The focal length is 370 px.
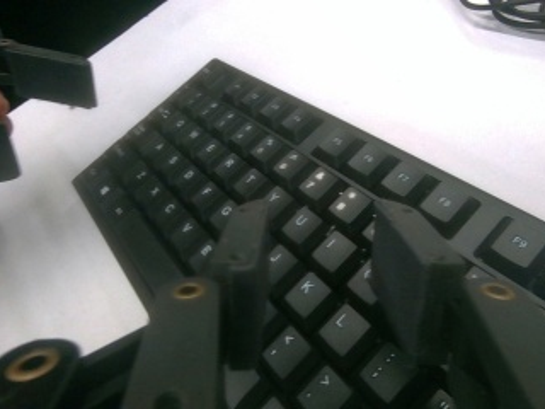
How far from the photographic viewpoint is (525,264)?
11.3 centimetres

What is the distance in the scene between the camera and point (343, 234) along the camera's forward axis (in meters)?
0.149

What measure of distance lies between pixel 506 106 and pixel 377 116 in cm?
6.3

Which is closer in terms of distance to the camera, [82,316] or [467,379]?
[467,379]

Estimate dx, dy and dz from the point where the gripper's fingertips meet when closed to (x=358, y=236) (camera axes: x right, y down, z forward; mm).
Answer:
(20, 6, 32)

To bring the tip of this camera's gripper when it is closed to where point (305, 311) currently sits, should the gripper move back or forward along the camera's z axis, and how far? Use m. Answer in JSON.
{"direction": "forward", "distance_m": 0.020}

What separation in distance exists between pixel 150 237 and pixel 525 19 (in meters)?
0.234

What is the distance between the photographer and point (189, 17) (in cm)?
35.8

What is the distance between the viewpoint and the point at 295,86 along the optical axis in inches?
9.57

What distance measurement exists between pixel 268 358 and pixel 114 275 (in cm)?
11.4

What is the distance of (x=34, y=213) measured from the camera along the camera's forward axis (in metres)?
0.261

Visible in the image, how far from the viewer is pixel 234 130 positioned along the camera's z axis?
20.7 cm

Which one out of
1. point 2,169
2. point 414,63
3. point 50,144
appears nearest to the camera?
point 2,169

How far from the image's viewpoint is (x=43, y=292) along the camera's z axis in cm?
21.5

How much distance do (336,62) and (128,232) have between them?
6.54 inches

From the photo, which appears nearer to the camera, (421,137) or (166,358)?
(166,358)

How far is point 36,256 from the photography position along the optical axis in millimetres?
236

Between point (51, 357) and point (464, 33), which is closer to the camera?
point (51, 357)

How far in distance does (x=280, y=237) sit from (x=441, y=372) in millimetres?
78

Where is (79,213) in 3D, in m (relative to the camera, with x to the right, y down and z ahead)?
(-0.125, 0.006, 0.244)

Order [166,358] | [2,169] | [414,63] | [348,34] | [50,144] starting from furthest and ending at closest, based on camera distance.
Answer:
[50,144] → [348,34] → [414,63] → [2,169] → [166,358]

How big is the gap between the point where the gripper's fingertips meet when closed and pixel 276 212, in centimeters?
5.2

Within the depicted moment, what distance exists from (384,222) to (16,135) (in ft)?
1.187

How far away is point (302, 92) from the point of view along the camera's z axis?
23.7cm

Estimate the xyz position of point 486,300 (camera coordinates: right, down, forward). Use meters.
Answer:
(0.038, 0.017, 0.064)

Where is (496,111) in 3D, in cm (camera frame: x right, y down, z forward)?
(11.1, -4.6, 17.7)

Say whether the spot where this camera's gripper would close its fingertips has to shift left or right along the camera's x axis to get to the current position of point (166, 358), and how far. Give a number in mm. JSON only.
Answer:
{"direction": "left", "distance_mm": 29}
